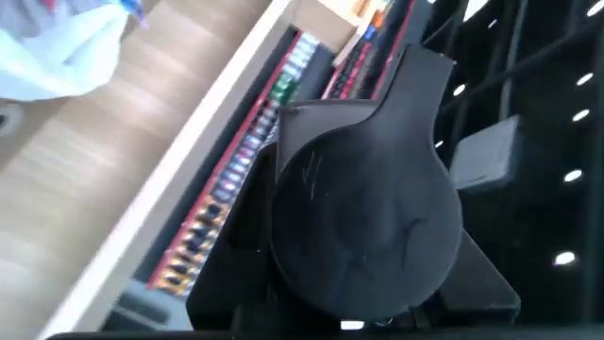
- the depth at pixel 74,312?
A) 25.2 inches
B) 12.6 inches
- B
